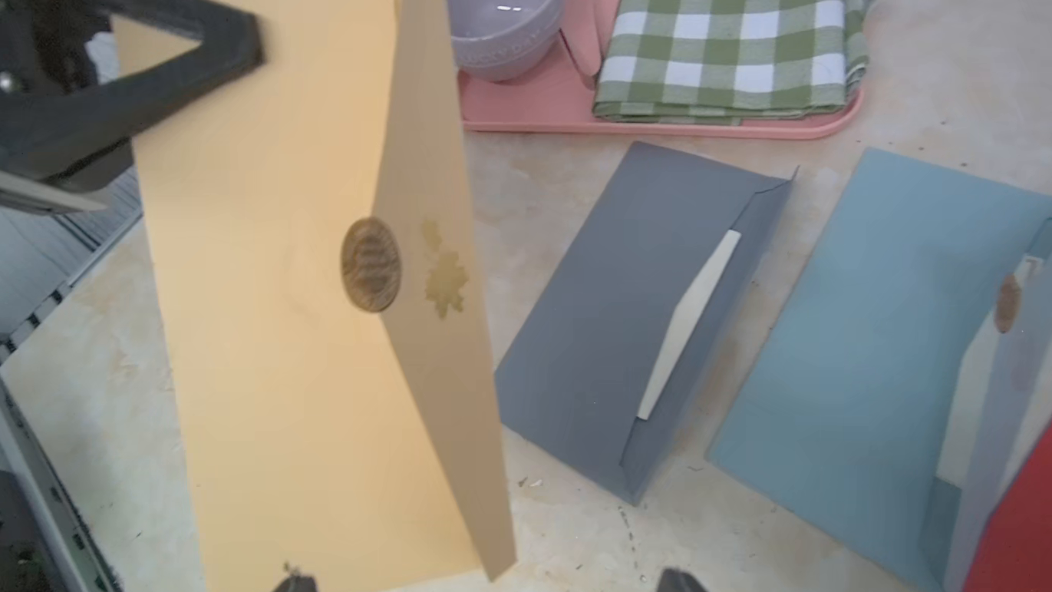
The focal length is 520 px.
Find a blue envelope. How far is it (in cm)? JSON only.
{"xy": [881, 405], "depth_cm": 26.0}
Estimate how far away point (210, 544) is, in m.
0.176
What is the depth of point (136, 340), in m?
0.431
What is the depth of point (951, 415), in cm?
25.0
